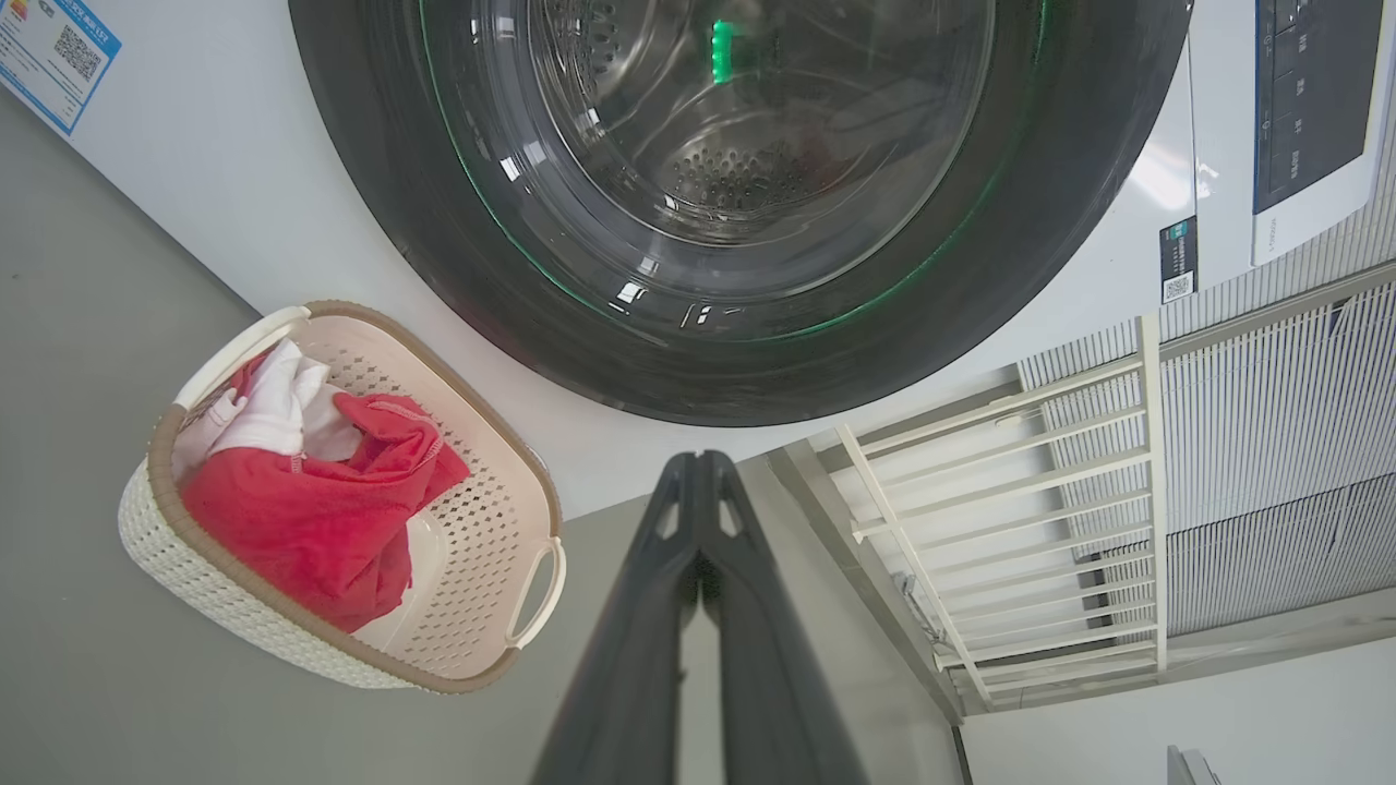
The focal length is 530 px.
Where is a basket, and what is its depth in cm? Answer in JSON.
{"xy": [443, 644], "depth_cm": 48.0}
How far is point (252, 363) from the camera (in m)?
0.364
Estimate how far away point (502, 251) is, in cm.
41.7
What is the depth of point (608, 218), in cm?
42.5
